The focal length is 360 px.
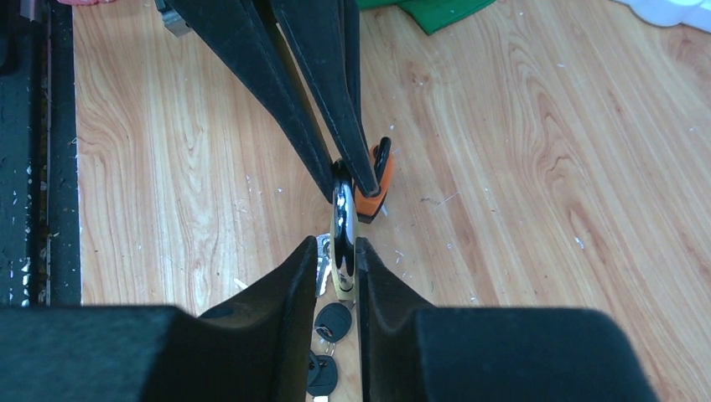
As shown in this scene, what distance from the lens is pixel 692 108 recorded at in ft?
1.062

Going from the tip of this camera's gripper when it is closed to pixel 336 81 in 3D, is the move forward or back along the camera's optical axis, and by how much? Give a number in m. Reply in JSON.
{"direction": "back", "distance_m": 0.043}

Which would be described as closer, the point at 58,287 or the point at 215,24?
the point at 215,24

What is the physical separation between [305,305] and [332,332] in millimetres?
146

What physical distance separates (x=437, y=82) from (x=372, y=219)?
0.448 ft

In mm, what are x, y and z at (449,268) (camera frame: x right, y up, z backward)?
(70, -50, -259)

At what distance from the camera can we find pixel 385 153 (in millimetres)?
204

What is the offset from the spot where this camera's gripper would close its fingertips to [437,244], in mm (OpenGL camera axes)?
(68, -14, -115)

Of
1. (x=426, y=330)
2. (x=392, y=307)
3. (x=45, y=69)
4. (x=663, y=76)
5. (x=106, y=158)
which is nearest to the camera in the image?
(x=426, y=330)

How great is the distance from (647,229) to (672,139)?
94mm

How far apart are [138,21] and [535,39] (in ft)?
1.163

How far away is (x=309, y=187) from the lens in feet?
0.885

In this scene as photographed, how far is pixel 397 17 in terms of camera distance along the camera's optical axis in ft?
1.079

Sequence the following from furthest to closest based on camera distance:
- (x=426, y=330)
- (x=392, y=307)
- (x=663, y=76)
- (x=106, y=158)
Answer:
1. (x=663, y=76)
2. (x=106, y=158)
3. (x=392, y=307)
4. (x=426, y=330)

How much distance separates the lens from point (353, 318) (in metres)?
0.243

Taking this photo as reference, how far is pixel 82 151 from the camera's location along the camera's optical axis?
264mm

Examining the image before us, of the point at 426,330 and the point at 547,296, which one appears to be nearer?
the point at 426,330

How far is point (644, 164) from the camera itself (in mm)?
301

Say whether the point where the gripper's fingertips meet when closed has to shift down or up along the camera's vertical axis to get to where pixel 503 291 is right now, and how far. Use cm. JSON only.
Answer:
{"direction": "down", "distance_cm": 4.7}

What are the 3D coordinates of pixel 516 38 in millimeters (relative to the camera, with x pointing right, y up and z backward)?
(152, 149, -332)

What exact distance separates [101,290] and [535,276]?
0.986 ft

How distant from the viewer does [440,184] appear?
11.00 inches

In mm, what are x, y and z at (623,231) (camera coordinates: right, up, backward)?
(213, -26, -280)

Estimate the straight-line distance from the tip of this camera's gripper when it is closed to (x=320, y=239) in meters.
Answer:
0.107

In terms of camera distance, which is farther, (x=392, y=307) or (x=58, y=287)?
(x=58, y=287)

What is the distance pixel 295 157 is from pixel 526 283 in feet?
0.639

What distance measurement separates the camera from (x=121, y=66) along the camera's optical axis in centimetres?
28.9
